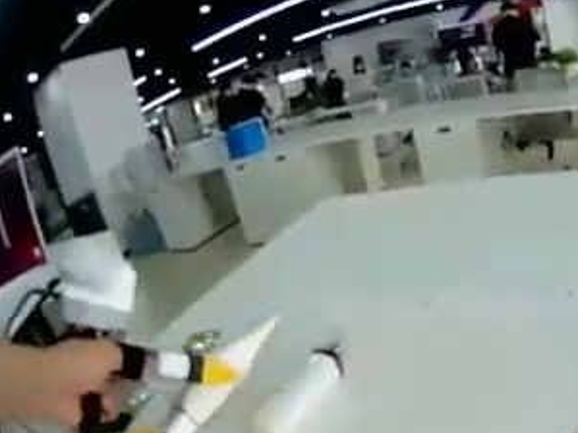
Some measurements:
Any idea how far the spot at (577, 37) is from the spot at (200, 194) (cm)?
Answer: around 558.3 cm
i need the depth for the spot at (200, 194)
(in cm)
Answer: around 411.2 cm
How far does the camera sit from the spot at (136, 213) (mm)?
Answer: around 4500 mm
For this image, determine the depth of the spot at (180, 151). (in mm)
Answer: around 3837 mm
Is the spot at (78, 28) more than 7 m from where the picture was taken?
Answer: nope
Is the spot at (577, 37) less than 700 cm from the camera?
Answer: yep
